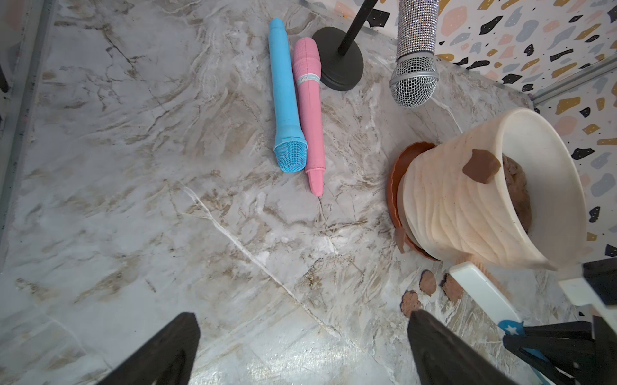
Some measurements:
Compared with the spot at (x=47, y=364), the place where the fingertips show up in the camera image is higher.
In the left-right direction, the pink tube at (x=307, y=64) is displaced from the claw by 0.5 cm right.
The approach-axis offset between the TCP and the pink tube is 32.3 cm.
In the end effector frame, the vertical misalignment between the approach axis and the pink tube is 11.2 cm up.
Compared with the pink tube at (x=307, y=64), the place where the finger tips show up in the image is lower.
